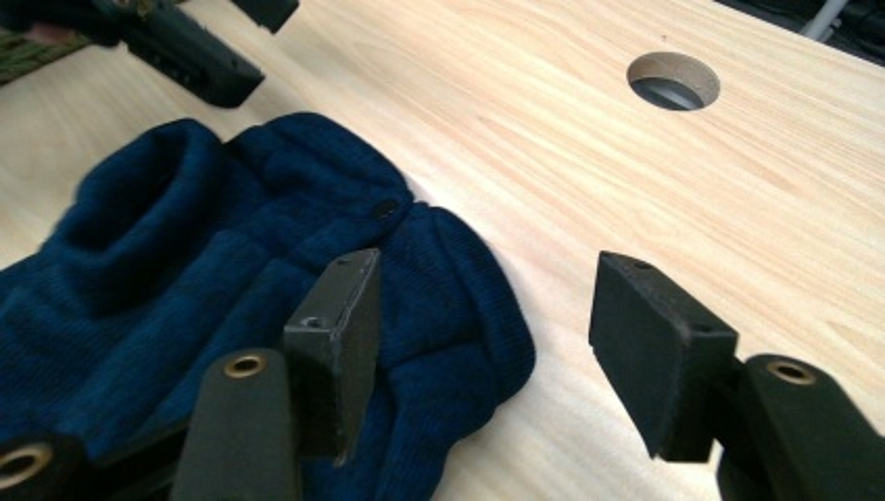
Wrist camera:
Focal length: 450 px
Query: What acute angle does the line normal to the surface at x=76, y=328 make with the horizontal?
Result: 51°
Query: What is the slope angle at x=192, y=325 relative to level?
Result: 24°
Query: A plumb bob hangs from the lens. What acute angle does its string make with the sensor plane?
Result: 60°
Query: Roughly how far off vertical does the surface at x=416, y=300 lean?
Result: 76°
